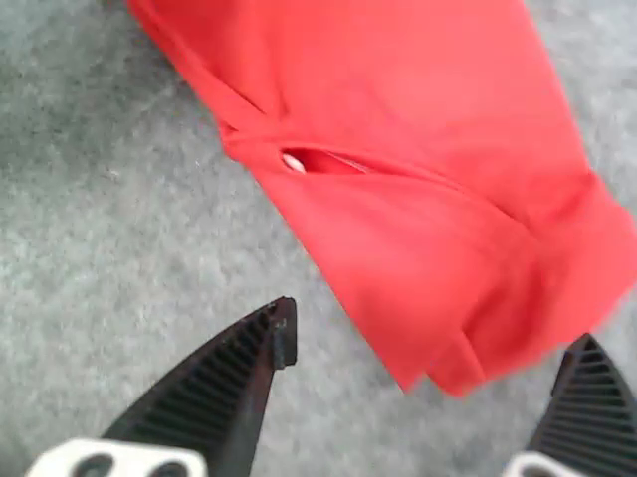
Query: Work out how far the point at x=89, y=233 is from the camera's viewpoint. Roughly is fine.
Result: Roughly 185 mm from the viewpoint.
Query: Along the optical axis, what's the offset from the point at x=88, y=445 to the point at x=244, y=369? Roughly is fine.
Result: By about 30 mm.
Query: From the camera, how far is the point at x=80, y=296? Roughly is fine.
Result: 188 mm, roughly.
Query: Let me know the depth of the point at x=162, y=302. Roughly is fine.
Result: The camera is 193 mm from the point at x=162, y=302.
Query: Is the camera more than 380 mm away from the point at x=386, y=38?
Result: no
